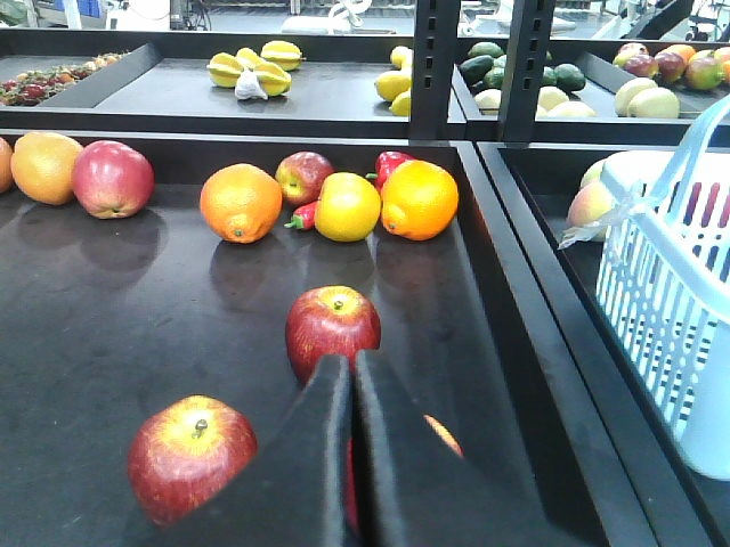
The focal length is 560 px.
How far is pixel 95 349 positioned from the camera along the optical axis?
0.505 meters

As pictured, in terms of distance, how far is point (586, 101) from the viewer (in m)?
1.219

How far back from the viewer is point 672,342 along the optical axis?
0.403m

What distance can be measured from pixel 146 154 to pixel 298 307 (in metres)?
0.477

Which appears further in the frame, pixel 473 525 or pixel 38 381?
pixel 38 381

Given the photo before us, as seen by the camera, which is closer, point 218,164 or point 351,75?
point 218,164

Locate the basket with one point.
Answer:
(673, 284)

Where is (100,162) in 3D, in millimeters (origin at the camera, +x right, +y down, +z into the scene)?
(-299, -106, 683)

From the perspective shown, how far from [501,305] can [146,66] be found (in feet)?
4.094

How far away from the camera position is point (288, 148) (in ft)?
2.607

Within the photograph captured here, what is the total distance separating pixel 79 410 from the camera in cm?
44.1

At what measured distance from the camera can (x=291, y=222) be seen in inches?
27.41

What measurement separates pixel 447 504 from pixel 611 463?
0.298 m

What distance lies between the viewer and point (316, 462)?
8.6cm

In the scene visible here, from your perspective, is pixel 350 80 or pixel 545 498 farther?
pixel 350 80

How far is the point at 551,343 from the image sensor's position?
16.26 inches

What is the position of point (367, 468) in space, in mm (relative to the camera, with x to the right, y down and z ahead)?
(3, 35, 90)

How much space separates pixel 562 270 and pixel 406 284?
0.166m
